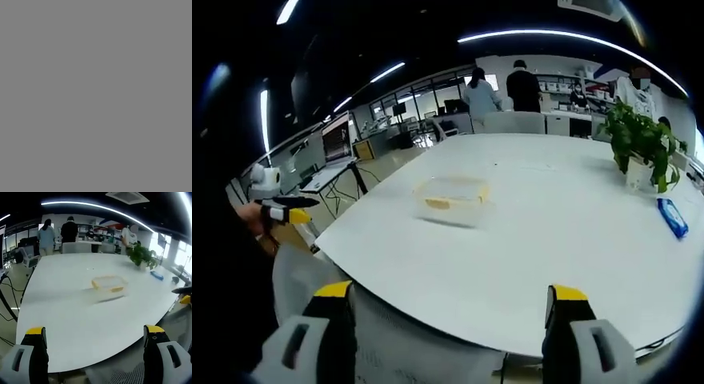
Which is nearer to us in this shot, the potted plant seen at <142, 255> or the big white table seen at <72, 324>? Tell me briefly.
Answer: Going with the big white table.
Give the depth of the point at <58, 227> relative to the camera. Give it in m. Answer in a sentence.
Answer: That's 3.203 m.
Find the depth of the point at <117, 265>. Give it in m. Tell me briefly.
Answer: Roughly 0.883 m.
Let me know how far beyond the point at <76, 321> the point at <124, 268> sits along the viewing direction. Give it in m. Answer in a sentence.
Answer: The point at <124, 268> is farther by 0.548 m.
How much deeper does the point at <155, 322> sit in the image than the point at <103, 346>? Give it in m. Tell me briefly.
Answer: 0.081 m behind.
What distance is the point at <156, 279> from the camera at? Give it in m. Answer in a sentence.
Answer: The camera is 0.735 m from the point at <156, 279>.
